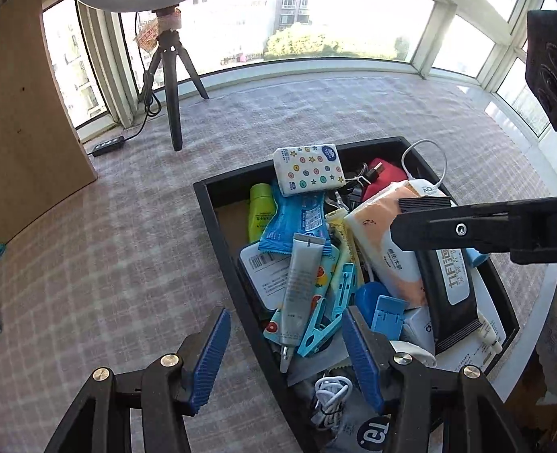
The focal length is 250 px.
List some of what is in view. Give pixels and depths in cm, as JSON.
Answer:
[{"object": "star-patterned tissue pack", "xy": [308, 170], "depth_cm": 24.2}, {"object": "grey tube", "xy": [300, 287], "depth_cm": 18.7}, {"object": "orange tissue pack", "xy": [386, 255], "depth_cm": 18.7}, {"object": "black tray", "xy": [206, 186], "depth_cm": 24.2}, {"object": "teal clothes peg", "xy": [323, 329], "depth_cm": 18.3}, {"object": "tripod", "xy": [174, 93], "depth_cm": 27.7}]

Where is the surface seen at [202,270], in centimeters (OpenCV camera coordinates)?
(-7.8, 4.4, 24.0)

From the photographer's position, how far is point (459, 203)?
1.055ft

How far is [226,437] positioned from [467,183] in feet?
1.698

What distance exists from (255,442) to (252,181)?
0.871 ft

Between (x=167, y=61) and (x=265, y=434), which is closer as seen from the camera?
(x=265, y=434)

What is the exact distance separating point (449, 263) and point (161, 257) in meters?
0.282

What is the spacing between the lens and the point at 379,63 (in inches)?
21.20

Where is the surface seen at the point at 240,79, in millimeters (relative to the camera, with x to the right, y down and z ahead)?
(-76, -286, 416)

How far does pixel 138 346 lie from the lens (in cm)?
19.4

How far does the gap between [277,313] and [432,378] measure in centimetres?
14.4

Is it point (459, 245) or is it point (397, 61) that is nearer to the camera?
point (459, 245)

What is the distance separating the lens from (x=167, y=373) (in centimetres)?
6.5

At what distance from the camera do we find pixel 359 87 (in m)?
0.463

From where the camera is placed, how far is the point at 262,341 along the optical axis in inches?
6.76

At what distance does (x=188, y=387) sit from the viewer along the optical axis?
0.063 metres

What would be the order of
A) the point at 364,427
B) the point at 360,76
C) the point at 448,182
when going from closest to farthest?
the point at 364,427
the point at 448,182
the point at 360,76

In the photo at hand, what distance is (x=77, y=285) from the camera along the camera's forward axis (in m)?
0.215
